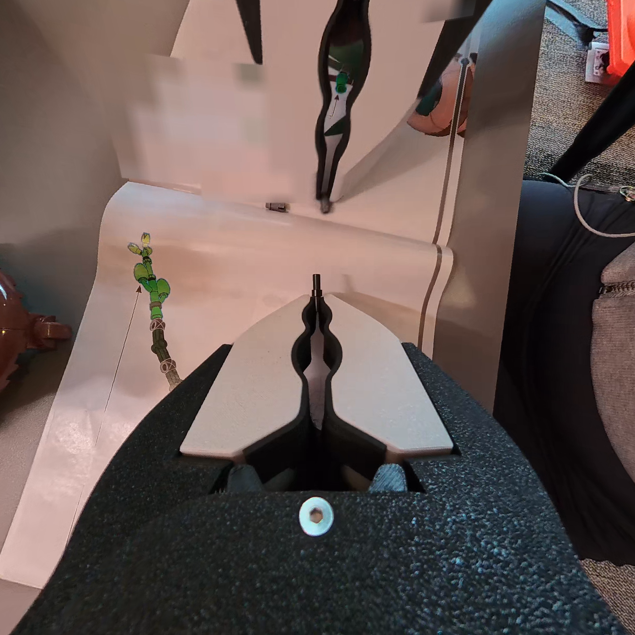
1. Of the spot at (600, 75) and the spot at (88, 384), which lies nearer to the camera?
The spot at (88, 384)
2. From the camera, how far is the spot at (314, 320)?
About 12.4 centimeters
3. How far away does the spot at (411, 61) sit from the point where this was shot?
About 10.2 centimeters
4. I want to know how far the spot at (43, 357) is from the camera.
About 14.4 centimeters
5. How far back from the lens is the spot at (64, 259)?
About 15.2 centimeters
6. how far away is the spot at (604, 128) from the camera in this shot
About 33.7 centimeters
7. How far is the spot at (411, 61) from the spot at (88, 384)?
About 19.7 centimeters
